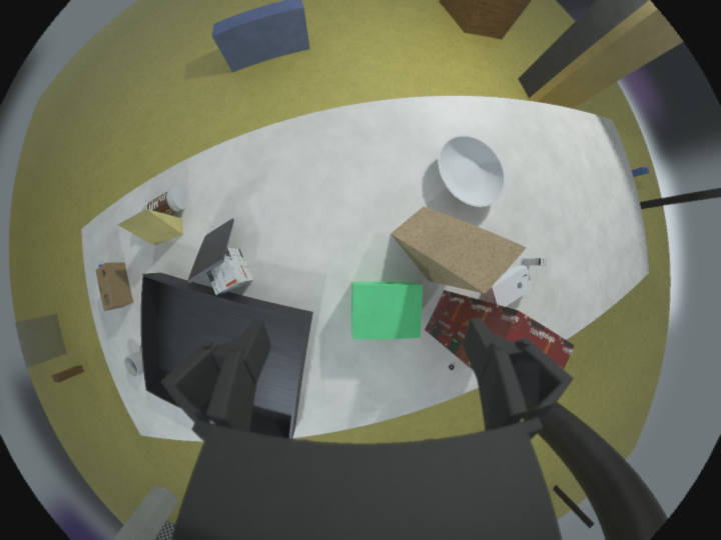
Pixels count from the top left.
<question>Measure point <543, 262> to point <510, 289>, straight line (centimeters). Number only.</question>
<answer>8.6</answer>
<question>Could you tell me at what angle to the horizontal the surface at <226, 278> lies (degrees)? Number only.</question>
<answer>0</answer>
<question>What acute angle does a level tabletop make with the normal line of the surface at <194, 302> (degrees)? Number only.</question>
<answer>90</answer>
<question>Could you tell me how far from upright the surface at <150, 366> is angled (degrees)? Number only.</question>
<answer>0</answer>
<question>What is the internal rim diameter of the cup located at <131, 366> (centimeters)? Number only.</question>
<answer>4.6</answer>
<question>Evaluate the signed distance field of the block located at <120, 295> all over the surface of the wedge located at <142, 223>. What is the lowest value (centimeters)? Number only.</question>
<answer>11.1</answer>
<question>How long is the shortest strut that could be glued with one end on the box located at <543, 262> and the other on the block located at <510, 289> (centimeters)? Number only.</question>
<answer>1.2</answer>
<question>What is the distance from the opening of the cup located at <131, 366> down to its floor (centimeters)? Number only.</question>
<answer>3.1</answer>
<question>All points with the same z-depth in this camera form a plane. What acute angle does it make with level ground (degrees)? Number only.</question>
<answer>4</answer>
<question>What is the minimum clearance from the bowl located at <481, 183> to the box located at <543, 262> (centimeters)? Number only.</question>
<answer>13.1</answer>
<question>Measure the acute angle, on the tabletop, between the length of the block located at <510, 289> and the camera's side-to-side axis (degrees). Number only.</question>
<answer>24</answer>
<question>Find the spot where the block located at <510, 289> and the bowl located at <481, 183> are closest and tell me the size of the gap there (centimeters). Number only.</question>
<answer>13.2</answer>
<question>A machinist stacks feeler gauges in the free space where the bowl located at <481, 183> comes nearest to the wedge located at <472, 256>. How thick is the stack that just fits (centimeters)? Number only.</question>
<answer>4.4</answer>
